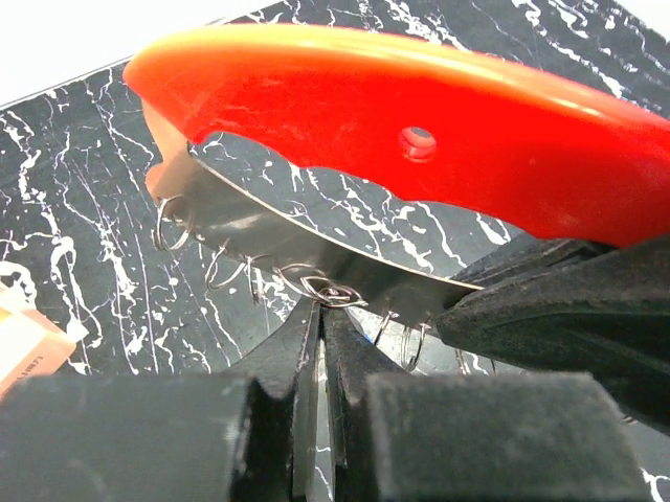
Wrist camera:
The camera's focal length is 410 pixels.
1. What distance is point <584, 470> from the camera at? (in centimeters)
2.9 cm
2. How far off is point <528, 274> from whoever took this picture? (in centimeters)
8.3 cm
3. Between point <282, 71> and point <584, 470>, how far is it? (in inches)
2.3 in
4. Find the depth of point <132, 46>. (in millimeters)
441 mm
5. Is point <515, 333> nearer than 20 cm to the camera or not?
yes
